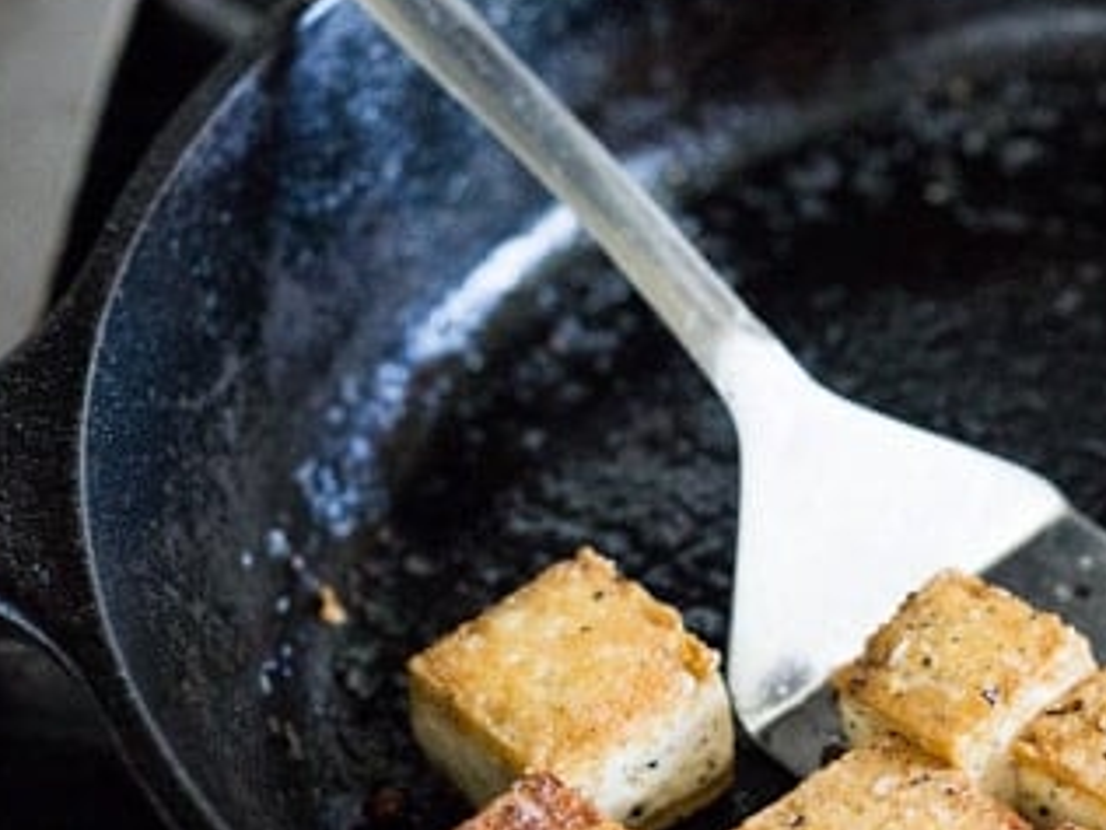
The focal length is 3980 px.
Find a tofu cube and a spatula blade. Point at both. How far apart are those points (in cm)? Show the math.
Tofu cube: at (579, 698), depth ≈ 45.8 cm
Spatula blade: at (1030, 576), depth ≈ 49.0 cm
Difference in the image plane ≈ 5.4 cm
Depth difference = 49.0 - 45.8 = 3.2 cm
Distance = √(difference in the image plane² + depth difference²) = √(5.4² + 3.2²) = 6.3 cm
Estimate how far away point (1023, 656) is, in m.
0.459
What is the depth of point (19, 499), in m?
0.426
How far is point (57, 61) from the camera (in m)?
0.569
